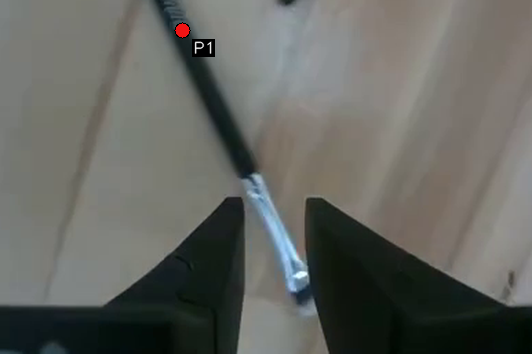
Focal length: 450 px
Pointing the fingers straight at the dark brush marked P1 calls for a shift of 2.4 centimetres to the left and 3.9 centimetres up.
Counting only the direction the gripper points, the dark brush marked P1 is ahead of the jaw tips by 3.0 centimetres.
